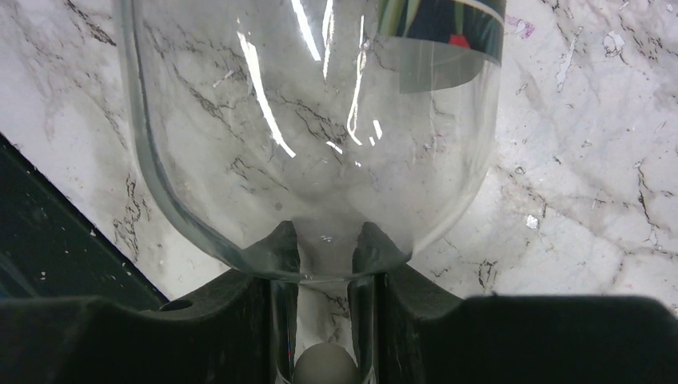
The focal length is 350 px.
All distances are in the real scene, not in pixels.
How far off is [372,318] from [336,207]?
52 millimetres

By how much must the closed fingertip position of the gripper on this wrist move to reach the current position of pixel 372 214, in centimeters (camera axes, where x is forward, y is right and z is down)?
(-0.2, 1.8, -1.1)

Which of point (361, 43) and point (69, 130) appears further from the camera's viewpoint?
point (69, 130)

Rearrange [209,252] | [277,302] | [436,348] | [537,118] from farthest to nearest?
1. [209,252]
2. [537,118]
3. [277,302]
4. [436,348]

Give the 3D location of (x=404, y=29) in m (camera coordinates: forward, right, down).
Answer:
(0.129, 0.024, -0.062)

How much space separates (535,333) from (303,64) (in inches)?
4.86

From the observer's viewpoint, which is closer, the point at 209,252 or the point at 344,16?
the point at 344,16

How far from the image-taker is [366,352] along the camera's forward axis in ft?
0.360

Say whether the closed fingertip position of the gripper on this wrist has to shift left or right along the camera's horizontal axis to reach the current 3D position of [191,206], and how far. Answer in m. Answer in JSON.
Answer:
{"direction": "left", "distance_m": 0.061}

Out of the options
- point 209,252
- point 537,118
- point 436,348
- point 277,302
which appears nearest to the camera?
point 436,348

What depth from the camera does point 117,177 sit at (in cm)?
15.5

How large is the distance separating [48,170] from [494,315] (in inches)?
7.63

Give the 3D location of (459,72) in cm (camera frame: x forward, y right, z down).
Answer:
(13.2, 4.5, -4.7)

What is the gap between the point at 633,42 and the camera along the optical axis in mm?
129

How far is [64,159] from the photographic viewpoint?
0.155 meters

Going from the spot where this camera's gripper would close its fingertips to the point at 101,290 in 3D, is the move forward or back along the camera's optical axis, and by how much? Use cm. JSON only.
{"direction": "forward", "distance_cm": 1.9}

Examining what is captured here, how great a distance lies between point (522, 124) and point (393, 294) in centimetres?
9.7

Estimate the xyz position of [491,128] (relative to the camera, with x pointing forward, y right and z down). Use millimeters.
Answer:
(139, 60, -26)

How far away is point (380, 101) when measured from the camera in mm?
136

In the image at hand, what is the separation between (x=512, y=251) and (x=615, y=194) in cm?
4.6

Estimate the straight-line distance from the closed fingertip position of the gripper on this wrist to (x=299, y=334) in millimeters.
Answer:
52

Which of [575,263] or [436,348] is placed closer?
[436,348]

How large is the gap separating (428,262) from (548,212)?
5.4 centimetres

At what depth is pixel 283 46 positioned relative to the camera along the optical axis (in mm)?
132

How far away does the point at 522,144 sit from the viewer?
139 mm

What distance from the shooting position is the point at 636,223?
0.143 m

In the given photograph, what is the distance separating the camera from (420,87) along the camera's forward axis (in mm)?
134
